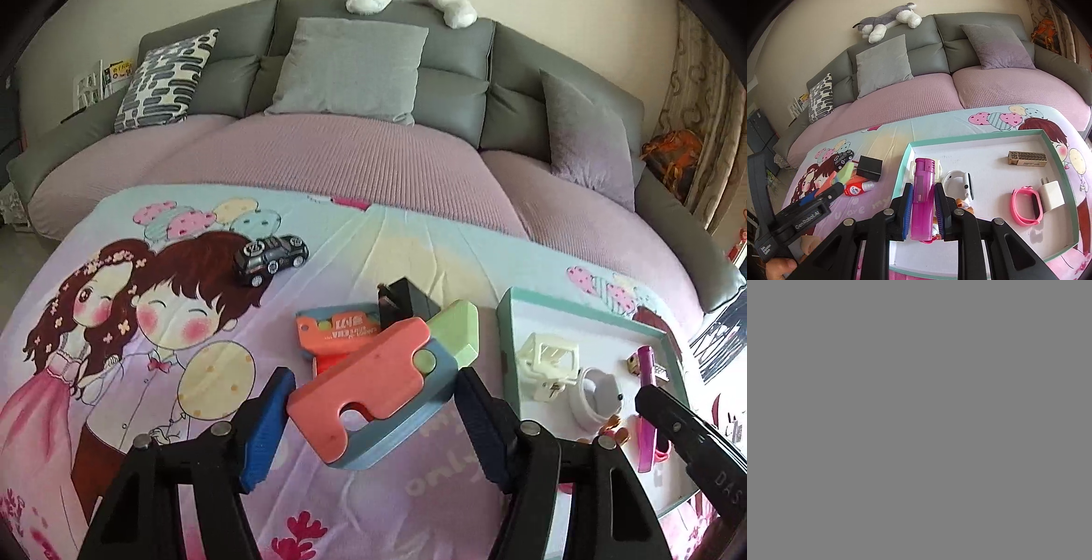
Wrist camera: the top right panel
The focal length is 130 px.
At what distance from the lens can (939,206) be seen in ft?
0.286

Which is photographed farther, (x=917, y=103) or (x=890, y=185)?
(x=917, y=103)

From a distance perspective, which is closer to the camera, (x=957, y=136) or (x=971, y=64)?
(x=957, y=136)

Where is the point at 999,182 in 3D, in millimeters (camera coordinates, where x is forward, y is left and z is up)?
(186, -126, -48)

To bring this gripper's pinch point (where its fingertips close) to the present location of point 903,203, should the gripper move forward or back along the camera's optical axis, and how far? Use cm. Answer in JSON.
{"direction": "back", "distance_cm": 4.2}

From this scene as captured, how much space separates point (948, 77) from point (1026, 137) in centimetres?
67.8

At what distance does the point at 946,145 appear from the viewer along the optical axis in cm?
25.7

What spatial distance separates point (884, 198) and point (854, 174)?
0.320 feet

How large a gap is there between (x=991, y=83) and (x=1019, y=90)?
0.121m

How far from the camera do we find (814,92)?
32.53 inches

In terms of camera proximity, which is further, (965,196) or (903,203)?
(965,196)

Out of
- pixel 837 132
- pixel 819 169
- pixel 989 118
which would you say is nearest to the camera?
pixel 989 118

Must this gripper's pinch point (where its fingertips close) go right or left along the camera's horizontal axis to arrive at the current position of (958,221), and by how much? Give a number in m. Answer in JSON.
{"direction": "right", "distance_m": 0.021}

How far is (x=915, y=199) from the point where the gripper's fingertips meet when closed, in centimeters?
1.6

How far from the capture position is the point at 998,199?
0.555 ft

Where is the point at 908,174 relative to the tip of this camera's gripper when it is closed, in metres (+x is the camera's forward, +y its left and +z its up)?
(0.117, 0.028, -0.006)

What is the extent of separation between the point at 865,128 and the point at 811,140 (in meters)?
0.605

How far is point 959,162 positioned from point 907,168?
0.098 meters

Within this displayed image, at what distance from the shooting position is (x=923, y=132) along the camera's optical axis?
1.070ft

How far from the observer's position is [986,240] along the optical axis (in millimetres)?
61

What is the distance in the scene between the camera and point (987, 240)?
0.061 m

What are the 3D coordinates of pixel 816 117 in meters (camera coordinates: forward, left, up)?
(0.903, 0.968, 0.314)

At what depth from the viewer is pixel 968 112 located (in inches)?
13.36

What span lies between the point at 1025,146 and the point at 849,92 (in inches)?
48.18

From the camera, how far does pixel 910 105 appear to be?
0.478 meters

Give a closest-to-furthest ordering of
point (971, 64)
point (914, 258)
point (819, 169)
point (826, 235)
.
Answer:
point (914, 258) → point (826, 235) → point (819, 169) → point (971, 64)

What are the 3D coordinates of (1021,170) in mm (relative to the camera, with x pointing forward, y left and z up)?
(182, -173, -32)
